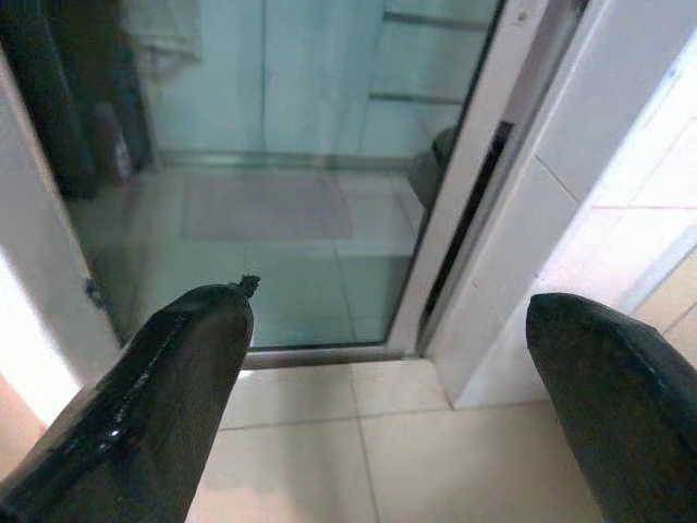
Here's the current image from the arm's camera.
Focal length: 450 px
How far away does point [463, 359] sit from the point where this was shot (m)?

Roughly 0.892 metres.

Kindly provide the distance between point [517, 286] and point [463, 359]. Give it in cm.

Just about 23.6 centimetres.

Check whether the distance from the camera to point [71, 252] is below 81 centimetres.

Yes.

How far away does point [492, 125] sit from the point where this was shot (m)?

Maybe 0.639 metres.

